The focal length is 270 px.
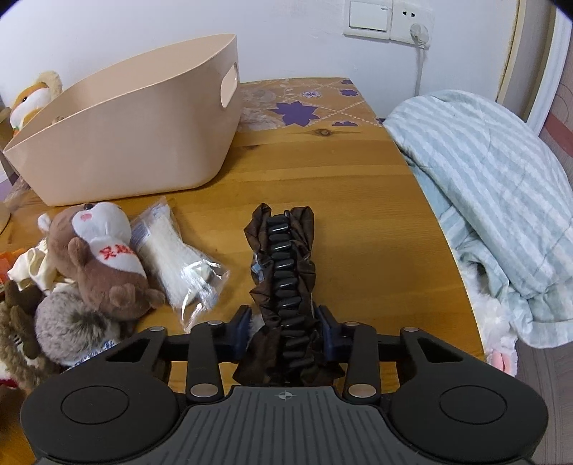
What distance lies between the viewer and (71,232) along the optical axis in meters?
0.14

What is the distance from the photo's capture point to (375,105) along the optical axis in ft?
1.53

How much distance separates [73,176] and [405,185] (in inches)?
13.44

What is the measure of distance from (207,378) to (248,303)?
0.12 meters

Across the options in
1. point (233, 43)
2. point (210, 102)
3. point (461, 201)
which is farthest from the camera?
point (461, 201)

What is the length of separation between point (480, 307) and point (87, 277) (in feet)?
1.14

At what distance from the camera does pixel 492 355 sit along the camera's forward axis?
0.775 feet

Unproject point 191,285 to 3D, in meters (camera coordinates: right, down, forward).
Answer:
(-0.063, 0.024, 0.170)

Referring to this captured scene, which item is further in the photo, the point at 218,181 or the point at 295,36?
the point at 295,36

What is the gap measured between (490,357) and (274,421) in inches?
13.02

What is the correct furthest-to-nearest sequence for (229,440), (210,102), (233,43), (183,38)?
1. (183,38)
2. (233,43)
3. (210,102)
4. (229,440)

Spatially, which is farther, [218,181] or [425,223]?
[218,181]

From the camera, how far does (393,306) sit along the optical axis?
172 millimetres

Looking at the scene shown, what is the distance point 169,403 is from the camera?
0.05 meters

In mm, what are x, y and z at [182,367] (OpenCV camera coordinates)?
(-65, 73, 147)

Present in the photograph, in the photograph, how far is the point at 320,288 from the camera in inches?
7.24

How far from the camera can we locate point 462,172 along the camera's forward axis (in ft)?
0.83

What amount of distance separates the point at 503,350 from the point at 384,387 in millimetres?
235

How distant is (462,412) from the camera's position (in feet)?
0.14

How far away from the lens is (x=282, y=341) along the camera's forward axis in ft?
0.38

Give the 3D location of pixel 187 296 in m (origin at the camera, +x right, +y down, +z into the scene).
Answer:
(-0.067, 0.031, 0.170)

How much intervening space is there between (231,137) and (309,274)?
0.20m

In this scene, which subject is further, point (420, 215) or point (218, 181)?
point (218, 181)
